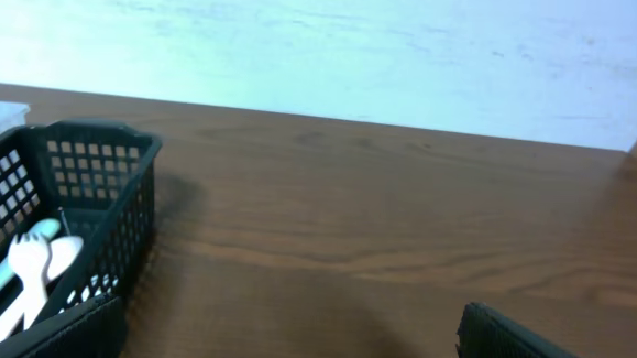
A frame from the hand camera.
By how much, and which way, is the black basket located at <70, 167> off to the side of the gripper? Give it in centimetres. Answer: left: 20.3 cm
By how much, and which way, is the fork located at <30, 250> off to the side of the gripper? Give it in centimetres. Answer: left: 20.5 cm
By how much, and which way, is the white spoon located at <66, 246> off to the side of the gripper? Give it in centimetres. Answer: left: 18.7 cm
Along the direction of approach, how far does the white spoon located at <66, 246> lie ahead of the tips? Give it in centimetres. Answer: 17.9 cm
Along the gripper's forward direction, how far do the fingertips have left to the fork located at <30, 250>? Give it in centimetres. Answer: 16.1 cm
What distance along the pointing axis separates the jaws from the black basket located at <70, 167>? Give it in centimetres. Answer: 23.5 cm
